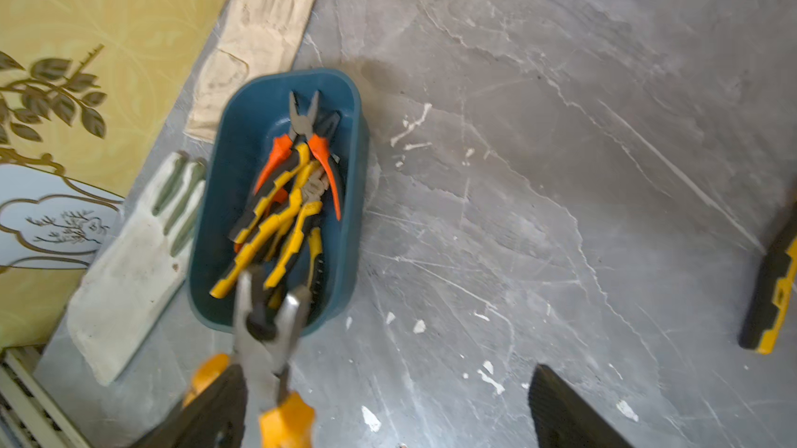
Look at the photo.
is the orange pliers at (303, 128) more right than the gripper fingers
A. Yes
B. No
B

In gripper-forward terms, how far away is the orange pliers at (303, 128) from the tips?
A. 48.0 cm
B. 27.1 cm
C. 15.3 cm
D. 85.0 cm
B

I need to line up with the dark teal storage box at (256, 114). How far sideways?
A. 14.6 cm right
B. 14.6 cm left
B

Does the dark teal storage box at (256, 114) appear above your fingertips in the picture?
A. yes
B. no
A

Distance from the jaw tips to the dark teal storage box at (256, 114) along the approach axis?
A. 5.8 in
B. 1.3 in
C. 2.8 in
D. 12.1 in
D

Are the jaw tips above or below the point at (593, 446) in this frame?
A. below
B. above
B

